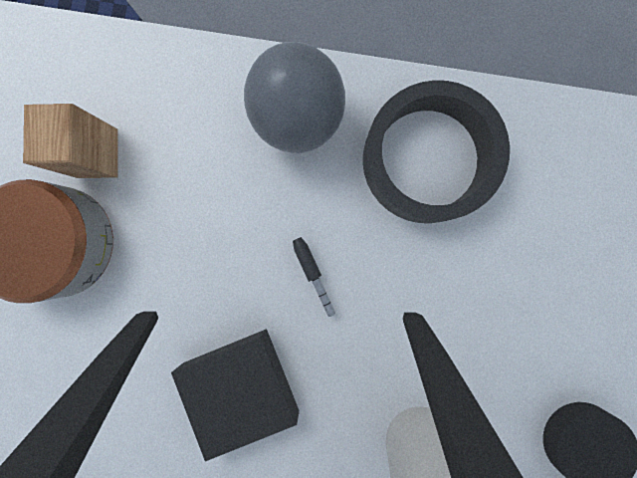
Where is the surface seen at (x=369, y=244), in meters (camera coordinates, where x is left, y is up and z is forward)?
(-0.039, -0.004, 0.232)

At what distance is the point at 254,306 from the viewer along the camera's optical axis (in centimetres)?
23.4

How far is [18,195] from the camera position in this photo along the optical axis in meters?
0.206

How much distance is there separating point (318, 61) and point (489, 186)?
0.138 m

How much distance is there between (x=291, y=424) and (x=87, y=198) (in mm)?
221

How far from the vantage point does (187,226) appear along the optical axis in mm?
237

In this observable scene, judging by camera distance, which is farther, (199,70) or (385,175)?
(199,70)

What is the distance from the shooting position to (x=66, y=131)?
0.195 m

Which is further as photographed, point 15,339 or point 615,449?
point 15,339

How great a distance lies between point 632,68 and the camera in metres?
0.650

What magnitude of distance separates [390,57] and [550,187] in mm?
662

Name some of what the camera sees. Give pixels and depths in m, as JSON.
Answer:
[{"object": "ball", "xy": [295, 97], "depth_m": 0.172}, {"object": "can", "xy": [50, 241], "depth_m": 0.204}, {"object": "box", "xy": [236, 395], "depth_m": 0.212}, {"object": "block", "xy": [70, 141], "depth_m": 0.196}, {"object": "cap", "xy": [589, 443], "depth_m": 0.210}, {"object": "plug", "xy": [313, 273], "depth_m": 0.222}]

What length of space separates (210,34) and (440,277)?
0.260m

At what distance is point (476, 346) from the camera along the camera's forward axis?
0.748 ft

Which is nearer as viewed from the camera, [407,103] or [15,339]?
[407,103]

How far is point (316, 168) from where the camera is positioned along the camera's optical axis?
9.26 inches

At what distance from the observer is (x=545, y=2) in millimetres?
534

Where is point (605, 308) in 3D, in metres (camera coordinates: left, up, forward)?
(-0.212, -0.051, 0.226)
